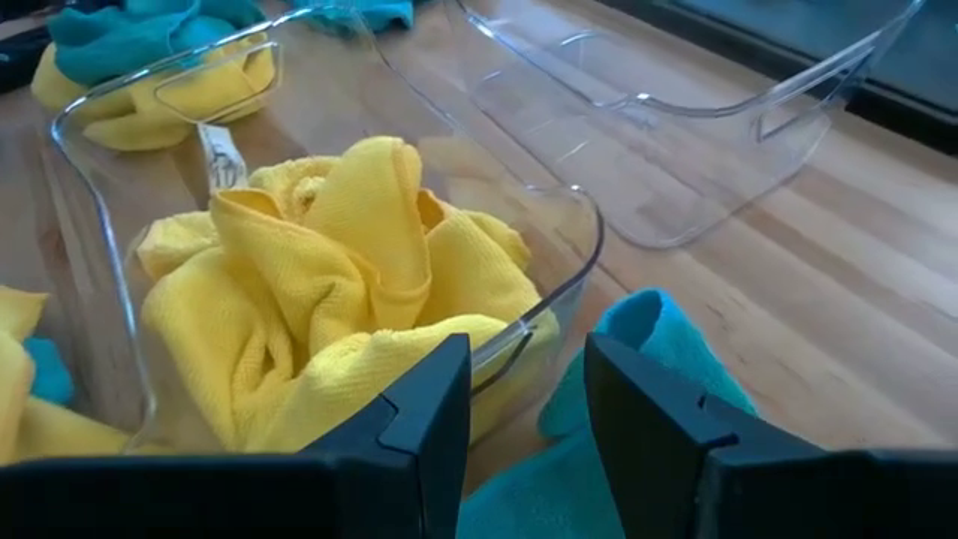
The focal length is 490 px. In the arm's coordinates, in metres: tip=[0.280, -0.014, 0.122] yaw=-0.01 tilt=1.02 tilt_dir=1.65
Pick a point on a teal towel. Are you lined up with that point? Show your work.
Teal towel: at (51, 388)
Spot straight below the gripper: (551, 499)
Offset right in the picture ≈ -0.257 m
Offset up in the picture ≈ 0.054 m
Picture right, in the arm's axes = (cos(yaw), sin(yaw)) = (cos(-0.01), sin(-0.01)) = (1.000, -0.010)
Picture up, in the arm's axes = (-sin(yaw), cos(yaw)) = (0.010, 1.000)
Move = offset right · picture right + offset up · picture up = -0.257 · (1.000, -0.010) + 0.054 · (0.010, 1.000) = (-0.256, 0.057) m
Goal = tip + move = (0.280, -0.014) + (-0.256, 0.057) = (0.024, 0.043) m
Distance to move = √((-0.256)² + 0.057²) = 0.262 m
Lined up (within 0.02 m)? 0.262 ≥ 0.02, so no
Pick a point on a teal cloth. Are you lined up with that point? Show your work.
Teal cloth: at (111, 39)
Spot straight below the gripper: (551, 499)
Offset right in the picture ≈ -0.313 m
Offset up in the picture ≈ 0.319 m
Picture right, in the arm's axes = (cos(yaw), sin(yaw)) = (cos(-0.01), sin(-0.01)) = (1.000, -0.010)
Picture up, in the arm's axes = (-sin(yaw), cos(yaw)) = (0.010, 1.000)
Move = offset right · picture right + offset up · picture up = -0.313 · (1.000, -0.010) + 0.319 · (0.010, 1.000) = (-0.310, 0.322) m
Goal = tip + move = (0.280, -0.014) + (-0.310, 0.322) = (-0.030, 0.308) m
Distance to move = √((-0.310)² + 0.322²) = 0.447 m
Lined up (within 0.02 m)? 0.447 ≥ 0.02, so no
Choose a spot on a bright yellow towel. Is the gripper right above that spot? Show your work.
Bright yellow towel: at (331, 270)
Spot straight below the gripper: (551, 499)
Offset right in the picture ≈ -0.091 m
Offset up in the picture ≈ 0.085 m
Picture right, in the arm's axes = (cos(yaw), sin(yaw)) = (cos(-0.01), sin(-0.01)) = (1.000, -0.010)
Picture up, in the arm's axes = (-sin(yaw), cos(yaw)) = (0.010, 1.000)
Move = offset right · picture right + offset up · picture up = -0.091 · (1.000, -0.010) + 0.085 · (0.010, 1.000) = (-0.090, 0.086) m
Goal = tip + move = (0.280, -0.014) + (-0.090, 0.086) = (0.190, 0.072) m
Distance to move = √((-0.090)² + 0.086²) = 0.124 m
Lined up (within 0.02 m)? 0.124 ≥ 0.02, so no
